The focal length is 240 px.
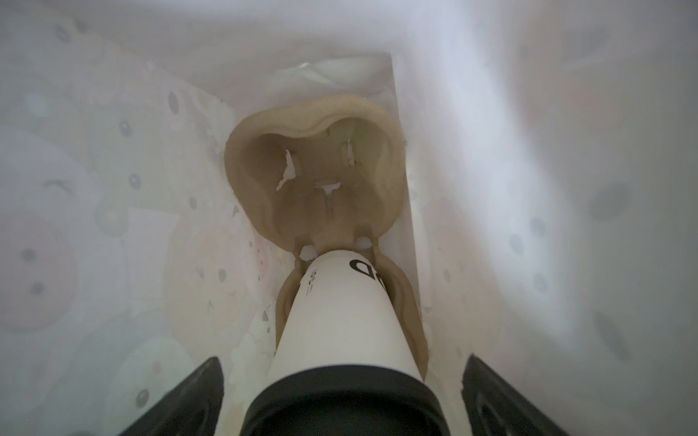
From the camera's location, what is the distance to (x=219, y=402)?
0.295ft

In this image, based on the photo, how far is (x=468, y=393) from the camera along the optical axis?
3.48 inches

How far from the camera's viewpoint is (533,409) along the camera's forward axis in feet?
0.22

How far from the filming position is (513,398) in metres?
0.07

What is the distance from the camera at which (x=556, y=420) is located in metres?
0.11

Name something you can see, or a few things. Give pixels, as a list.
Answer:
- takeout coffee [340, 320]

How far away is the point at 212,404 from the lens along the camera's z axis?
0.09 m

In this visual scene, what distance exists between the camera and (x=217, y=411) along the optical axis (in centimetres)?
8.8
